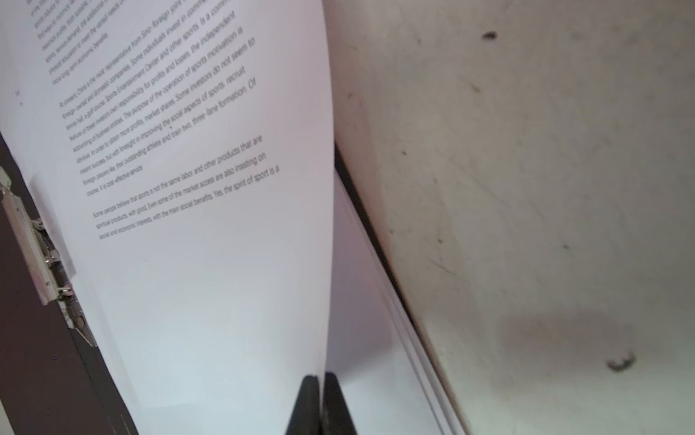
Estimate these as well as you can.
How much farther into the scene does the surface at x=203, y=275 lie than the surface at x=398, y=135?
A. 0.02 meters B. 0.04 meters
B. 0.04 meters

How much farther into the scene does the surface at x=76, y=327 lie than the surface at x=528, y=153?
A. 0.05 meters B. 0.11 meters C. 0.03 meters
B. 0.11 meters

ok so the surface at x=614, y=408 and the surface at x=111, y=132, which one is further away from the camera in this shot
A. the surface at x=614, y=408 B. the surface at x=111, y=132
B. the surface at x=111, y=132

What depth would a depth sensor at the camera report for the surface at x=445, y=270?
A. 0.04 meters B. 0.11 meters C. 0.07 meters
B. 0.11 meters

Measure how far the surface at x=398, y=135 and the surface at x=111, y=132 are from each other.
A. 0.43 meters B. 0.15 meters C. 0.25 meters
B. 0.15 meters

